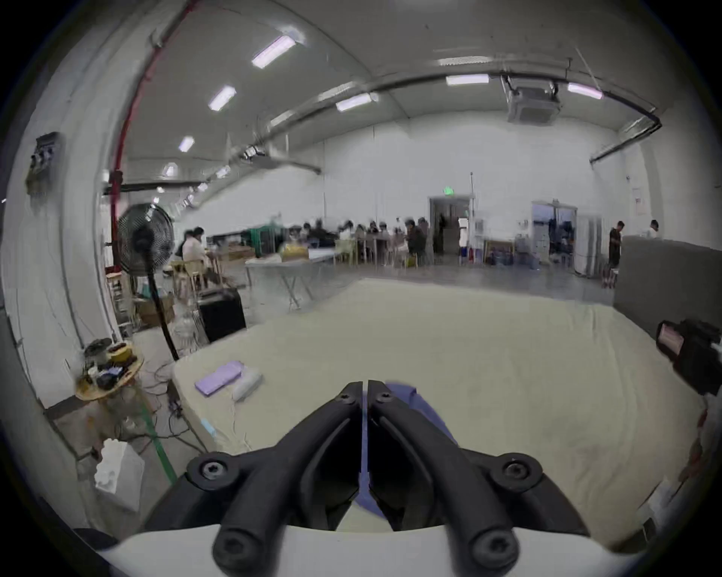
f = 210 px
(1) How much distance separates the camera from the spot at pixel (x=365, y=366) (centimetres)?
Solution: 59.8
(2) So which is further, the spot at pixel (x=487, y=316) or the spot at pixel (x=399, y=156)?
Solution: spot at pixel (x=399, y=156)
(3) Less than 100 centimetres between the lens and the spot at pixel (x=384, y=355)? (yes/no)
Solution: Yes
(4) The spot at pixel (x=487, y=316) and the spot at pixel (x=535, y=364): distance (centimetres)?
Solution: 40.5
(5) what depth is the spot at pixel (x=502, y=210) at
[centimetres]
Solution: 540.7
